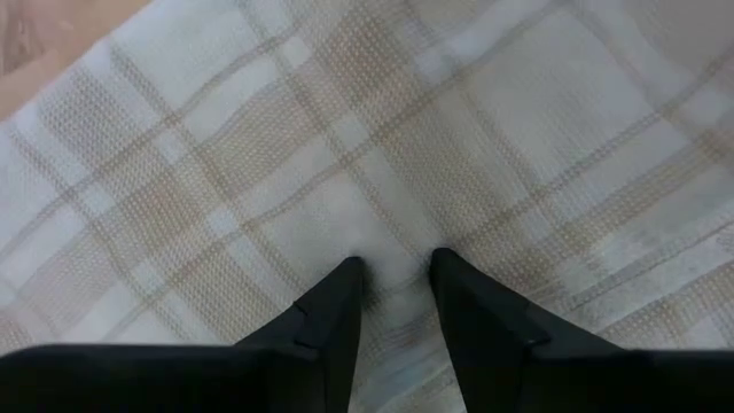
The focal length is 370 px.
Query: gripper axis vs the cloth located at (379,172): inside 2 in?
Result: Yes.
